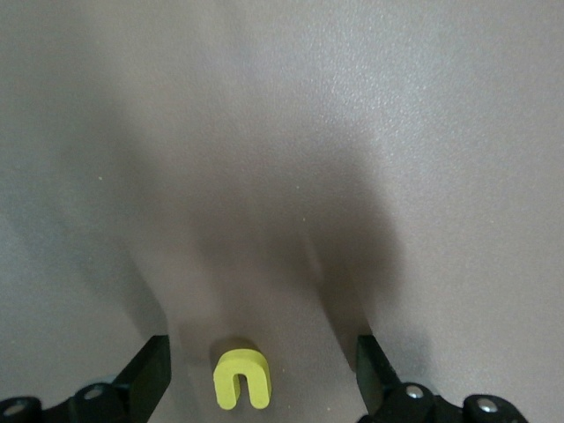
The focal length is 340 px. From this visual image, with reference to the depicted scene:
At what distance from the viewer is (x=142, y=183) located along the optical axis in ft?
0.457

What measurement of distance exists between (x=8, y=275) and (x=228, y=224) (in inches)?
4.17

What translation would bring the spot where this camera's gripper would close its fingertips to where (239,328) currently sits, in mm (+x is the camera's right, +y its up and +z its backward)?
(-9, 14, 17)

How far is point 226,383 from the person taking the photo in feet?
0.475

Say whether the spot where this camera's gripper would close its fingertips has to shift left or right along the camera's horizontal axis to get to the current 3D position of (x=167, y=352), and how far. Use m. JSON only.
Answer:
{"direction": "left", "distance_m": 0.041}

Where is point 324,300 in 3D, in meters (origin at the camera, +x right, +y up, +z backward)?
(0.017, -0.035, -0.141)

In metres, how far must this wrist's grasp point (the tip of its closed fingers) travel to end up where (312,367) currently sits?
0.028

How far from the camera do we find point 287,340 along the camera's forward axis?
14.6 cm

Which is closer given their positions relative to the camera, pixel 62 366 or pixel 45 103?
pixel 45 103

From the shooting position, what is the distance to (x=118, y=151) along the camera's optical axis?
0.138m

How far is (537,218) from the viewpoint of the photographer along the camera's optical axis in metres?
0.127

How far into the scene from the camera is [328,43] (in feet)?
0.404

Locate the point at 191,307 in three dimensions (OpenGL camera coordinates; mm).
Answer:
(-40, -40, -147)

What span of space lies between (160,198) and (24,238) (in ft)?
0.219

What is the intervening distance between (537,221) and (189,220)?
135 millimetres

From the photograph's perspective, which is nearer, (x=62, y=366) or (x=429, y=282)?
(x=429, y=282)

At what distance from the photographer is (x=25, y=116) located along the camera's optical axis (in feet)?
0.455

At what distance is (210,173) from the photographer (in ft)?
0.446

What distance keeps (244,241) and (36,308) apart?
0.339ft

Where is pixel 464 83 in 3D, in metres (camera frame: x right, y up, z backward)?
(0.065, 0.047, -0.121)

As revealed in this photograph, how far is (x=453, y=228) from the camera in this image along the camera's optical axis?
0.430 ft

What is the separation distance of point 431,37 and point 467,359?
0.415ft

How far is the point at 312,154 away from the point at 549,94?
86 mm

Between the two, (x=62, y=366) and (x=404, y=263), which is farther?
(x=62, y=366)
